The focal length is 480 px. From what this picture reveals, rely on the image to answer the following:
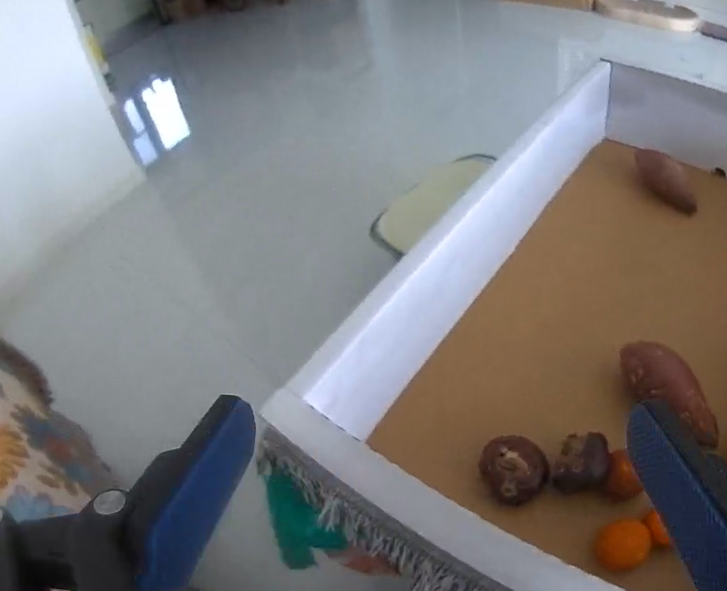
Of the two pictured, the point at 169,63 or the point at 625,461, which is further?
the point at 169,63

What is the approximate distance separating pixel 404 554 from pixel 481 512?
5.5cm

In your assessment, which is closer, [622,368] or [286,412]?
[286,412]

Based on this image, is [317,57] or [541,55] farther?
[317,57]

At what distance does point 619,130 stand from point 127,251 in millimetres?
1571

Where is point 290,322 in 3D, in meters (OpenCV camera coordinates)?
(-0.184, 0.069, 1.198)

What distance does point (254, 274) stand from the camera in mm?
1342

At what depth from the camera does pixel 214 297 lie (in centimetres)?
131.3

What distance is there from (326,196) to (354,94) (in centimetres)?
71.8

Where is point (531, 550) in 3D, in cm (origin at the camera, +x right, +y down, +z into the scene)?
(6.1, 10.1, 16.1)

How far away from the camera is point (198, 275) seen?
1.391 metres

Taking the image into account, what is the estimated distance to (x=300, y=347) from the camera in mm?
1145

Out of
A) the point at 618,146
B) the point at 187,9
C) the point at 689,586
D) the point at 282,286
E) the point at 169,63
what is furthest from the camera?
the point at 187,9

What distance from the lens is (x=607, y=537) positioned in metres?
0.220

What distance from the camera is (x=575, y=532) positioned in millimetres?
240

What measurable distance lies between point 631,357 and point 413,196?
0.722 meters

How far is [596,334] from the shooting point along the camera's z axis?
0.325m

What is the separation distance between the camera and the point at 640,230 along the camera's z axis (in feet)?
1.242

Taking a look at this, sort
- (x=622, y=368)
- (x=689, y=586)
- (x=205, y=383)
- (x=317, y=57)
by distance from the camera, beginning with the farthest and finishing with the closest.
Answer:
(x=317, y=57)
(x=205, y=383)
(x=622, y=368)
(x=689, y=586)

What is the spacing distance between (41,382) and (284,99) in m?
1.708

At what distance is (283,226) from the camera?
1.451 meters

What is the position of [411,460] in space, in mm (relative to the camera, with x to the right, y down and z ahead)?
(29, 108, 301)

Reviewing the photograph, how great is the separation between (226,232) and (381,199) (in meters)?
0.507
